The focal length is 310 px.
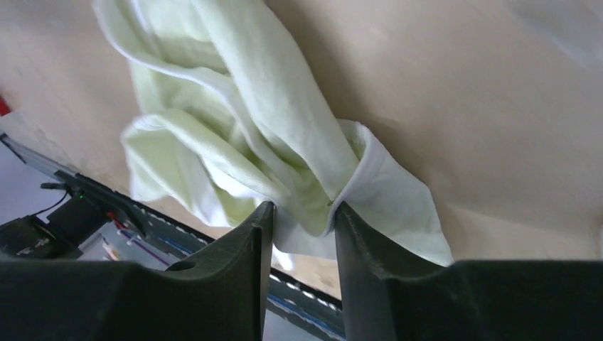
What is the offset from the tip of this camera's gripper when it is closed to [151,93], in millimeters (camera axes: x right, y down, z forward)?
(-82, -59, 15)

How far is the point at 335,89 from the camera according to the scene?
12.3 centimetres

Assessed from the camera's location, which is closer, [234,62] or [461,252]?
[234,62]

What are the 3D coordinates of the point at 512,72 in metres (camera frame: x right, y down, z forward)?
(0.059, -0.030, 0.088)

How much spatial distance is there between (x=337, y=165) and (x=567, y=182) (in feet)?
0.258

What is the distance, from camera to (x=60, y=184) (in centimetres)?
53.7

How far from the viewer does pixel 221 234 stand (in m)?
0.320

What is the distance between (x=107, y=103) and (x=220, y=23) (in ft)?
0.604

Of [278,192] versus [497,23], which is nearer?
[497,23]

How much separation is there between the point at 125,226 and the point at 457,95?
546 millimetres

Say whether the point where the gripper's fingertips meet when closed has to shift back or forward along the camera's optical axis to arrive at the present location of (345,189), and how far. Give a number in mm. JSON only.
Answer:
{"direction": "back", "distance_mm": 22}

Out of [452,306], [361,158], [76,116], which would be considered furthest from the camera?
[76,116]

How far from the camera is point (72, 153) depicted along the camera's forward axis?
1.345 ft

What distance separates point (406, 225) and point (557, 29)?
8.8cm

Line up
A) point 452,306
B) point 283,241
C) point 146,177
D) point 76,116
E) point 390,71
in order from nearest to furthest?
point 452,306
point 390,71
point 283,241
point 146,177
point 76,116

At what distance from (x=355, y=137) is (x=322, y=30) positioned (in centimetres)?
4.3

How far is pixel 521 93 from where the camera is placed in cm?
9.0

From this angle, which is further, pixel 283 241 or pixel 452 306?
pixel 283 241

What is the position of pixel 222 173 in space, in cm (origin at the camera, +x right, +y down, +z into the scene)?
(-4.4, -0.1, 15.9)

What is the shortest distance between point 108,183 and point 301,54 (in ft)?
1.373

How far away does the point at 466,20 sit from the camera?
8.5 cm

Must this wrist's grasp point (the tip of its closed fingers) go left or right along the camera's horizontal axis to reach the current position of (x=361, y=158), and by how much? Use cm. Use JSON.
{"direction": "right", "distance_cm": 2.5}

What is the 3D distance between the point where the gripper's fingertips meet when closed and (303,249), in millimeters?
21

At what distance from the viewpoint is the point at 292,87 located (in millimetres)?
116

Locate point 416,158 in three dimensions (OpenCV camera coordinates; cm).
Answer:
(4.4, -0.7, 12.6)

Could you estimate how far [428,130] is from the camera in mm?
114

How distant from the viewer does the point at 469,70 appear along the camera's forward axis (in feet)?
0.306
